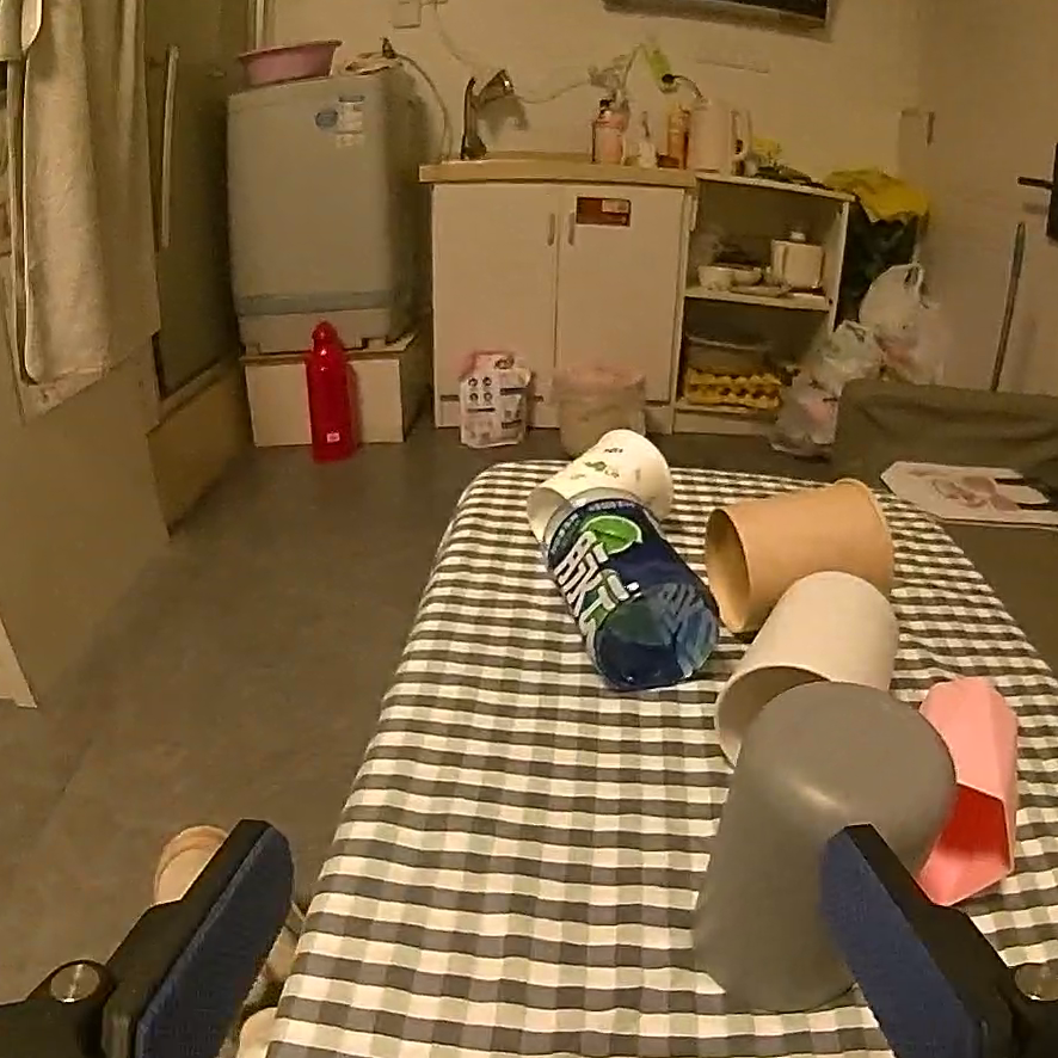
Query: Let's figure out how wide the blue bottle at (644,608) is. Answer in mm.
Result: 59 mm
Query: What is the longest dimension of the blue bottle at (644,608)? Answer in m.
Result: 0.116 m
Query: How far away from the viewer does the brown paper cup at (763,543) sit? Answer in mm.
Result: 376 mm
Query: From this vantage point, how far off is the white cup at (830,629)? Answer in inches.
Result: 12.0 in
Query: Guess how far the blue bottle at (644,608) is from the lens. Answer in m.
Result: 0.344 m
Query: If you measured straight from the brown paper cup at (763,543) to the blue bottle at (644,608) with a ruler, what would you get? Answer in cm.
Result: 8.4 cm
